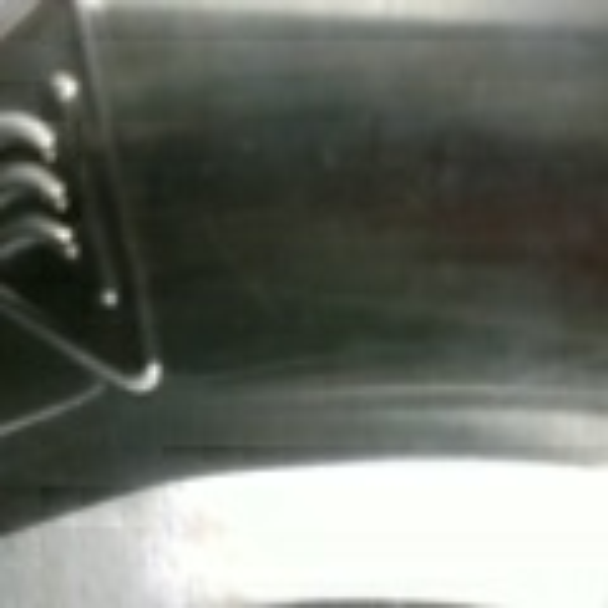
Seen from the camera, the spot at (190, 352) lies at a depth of 7 centimeters.
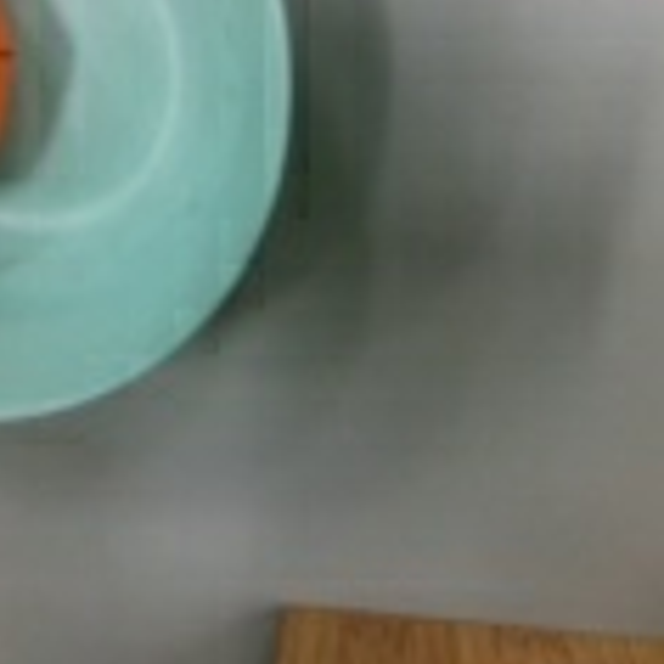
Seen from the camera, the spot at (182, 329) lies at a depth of 16 centimeters.
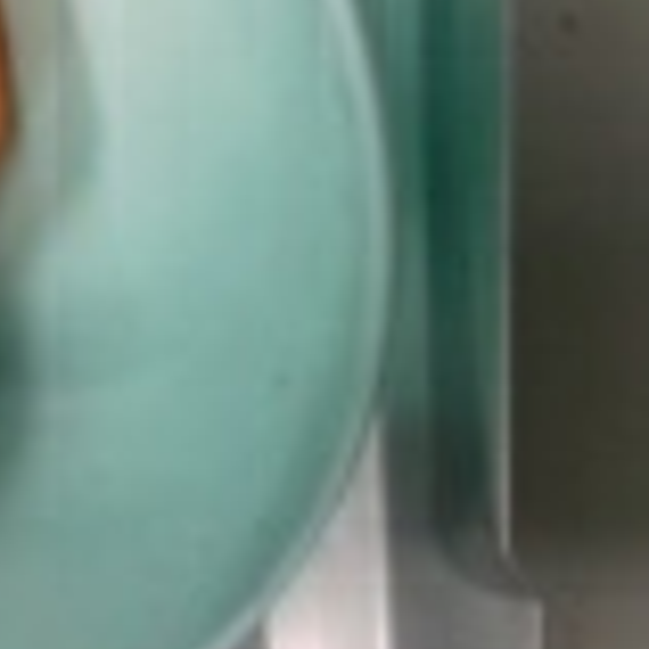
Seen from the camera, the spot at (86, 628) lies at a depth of 16 centimeters.
